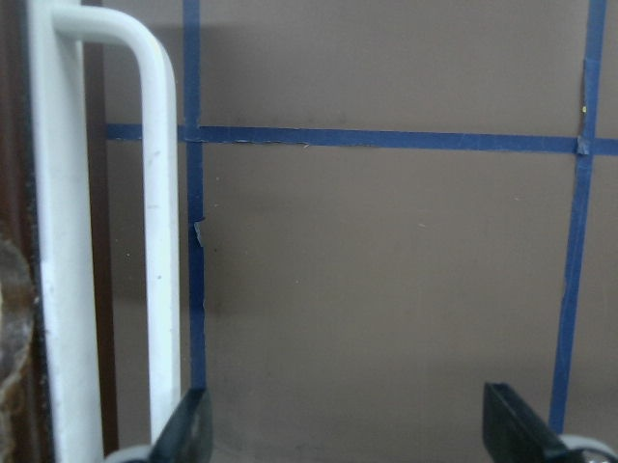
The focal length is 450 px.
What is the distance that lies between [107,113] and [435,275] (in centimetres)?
22.7

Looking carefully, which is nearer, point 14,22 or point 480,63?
point 14,22

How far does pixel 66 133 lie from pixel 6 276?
0.186 feet

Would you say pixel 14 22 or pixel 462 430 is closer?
pixel 14 22

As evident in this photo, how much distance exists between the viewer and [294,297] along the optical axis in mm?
287

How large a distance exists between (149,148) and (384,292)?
0.564ft

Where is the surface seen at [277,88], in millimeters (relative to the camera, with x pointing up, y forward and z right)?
(85, 269, -22)

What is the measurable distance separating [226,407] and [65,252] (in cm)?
17.5

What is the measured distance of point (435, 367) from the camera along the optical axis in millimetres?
291

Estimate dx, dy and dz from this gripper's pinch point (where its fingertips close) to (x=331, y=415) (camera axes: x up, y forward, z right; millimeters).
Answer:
(-65, 138, 0)

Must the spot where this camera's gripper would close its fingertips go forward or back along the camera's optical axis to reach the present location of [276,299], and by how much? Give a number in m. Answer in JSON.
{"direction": "forward", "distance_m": 0.128}

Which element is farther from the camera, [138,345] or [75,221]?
[138,345]

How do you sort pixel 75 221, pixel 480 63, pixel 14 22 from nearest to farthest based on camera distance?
pixel 14 22 < pixel 75 221 < pixel 480 63

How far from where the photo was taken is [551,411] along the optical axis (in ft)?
0.961

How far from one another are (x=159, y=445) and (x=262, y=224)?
18.0 centimetres

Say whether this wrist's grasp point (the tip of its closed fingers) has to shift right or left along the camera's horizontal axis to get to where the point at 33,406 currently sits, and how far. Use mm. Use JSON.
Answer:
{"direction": "left", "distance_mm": 114}

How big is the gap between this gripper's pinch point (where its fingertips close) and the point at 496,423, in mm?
51

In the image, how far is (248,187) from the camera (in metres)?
0.278

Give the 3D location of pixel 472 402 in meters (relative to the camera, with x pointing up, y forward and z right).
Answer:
(-0.115, 0.293, 0.104)

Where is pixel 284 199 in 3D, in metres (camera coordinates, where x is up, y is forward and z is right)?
(0.018, 0.278, -0.019)

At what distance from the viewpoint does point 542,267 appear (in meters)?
0.279

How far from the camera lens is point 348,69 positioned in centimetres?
26.6

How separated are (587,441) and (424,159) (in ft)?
0.716

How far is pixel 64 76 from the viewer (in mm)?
167

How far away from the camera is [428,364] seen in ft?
0.953

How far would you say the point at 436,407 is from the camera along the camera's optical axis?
0.966ft

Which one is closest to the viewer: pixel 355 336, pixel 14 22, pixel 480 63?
pixel 14 22
